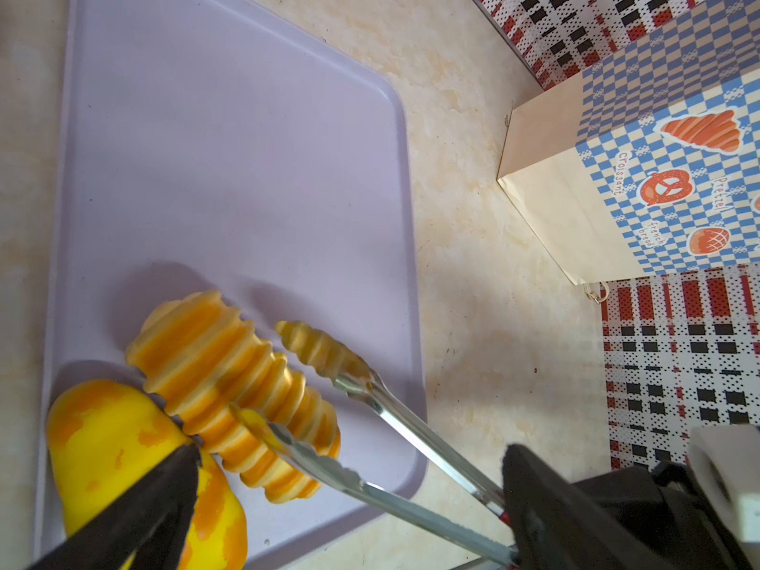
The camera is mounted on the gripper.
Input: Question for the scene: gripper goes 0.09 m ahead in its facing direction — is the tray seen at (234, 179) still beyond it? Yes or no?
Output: Yes
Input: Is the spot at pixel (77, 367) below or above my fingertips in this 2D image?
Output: Above
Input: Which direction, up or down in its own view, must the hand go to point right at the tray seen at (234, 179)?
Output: Up
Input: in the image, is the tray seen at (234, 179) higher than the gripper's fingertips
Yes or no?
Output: Yes
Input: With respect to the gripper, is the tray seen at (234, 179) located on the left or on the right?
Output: Left
